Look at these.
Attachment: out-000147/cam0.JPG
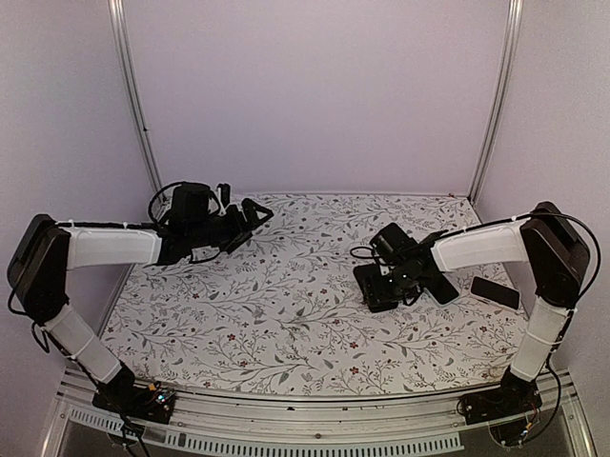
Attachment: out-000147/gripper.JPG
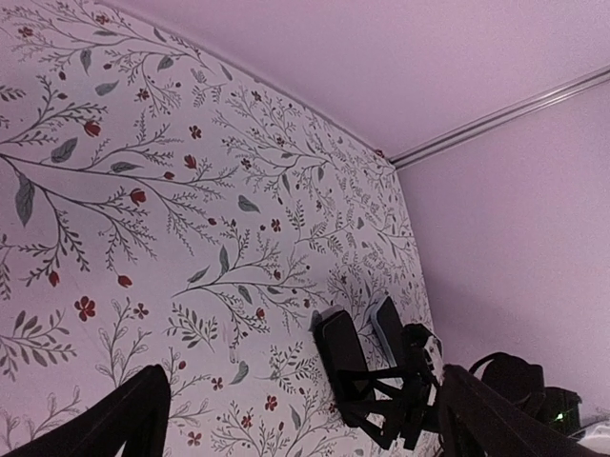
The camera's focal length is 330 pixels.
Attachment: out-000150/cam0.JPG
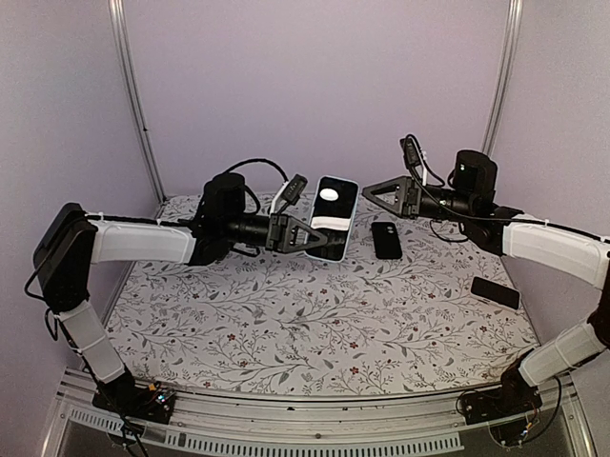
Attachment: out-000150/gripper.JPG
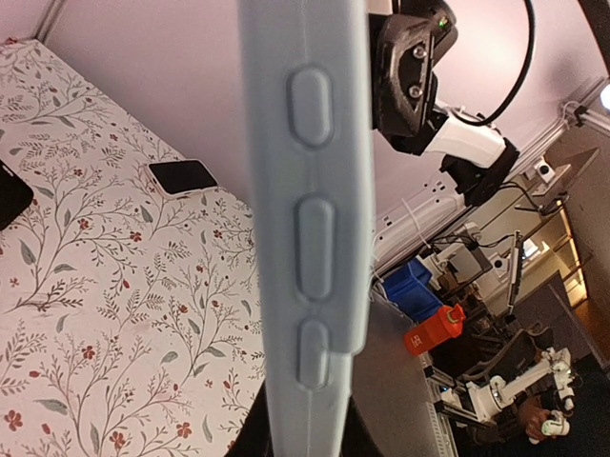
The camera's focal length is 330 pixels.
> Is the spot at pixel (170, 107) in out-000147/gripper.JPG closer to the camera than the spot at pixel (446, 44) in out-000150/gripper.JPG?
no
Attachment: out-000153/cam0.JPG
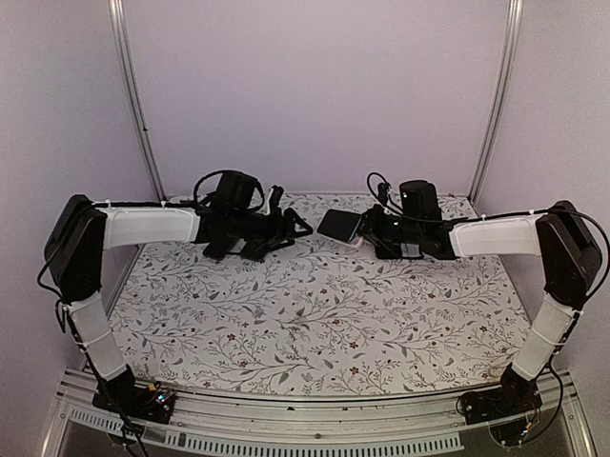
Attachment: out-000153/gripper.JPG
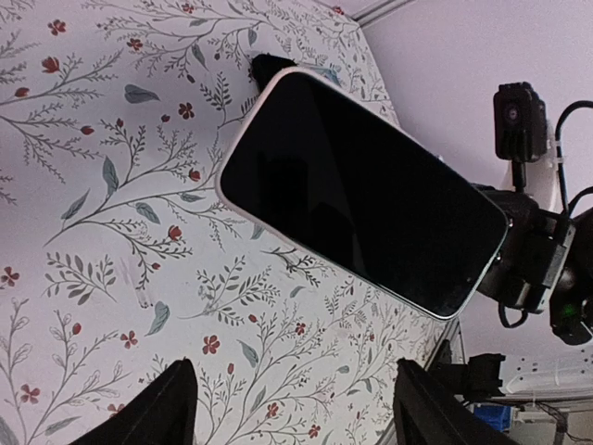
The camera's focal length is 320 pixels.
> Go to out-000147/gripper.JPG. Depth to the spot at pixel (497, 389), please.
24.5 centimeters
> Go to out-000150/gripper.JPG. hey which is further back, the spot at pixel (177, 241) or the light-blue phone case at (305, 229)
the spot at pixel (177, 241)
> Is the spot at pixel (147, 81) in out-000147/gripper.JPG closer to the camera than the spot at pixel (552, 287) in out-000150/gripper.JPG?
yes
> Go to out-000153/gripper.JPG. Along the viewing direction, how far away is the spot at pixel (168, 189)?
23.6 centimeters
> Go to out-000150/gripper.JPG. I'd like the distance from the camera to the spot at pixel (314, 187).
4.2 centimeters
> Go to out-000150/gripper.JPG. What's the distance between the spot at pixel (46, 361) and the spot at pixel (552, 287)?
398.1 centimeters
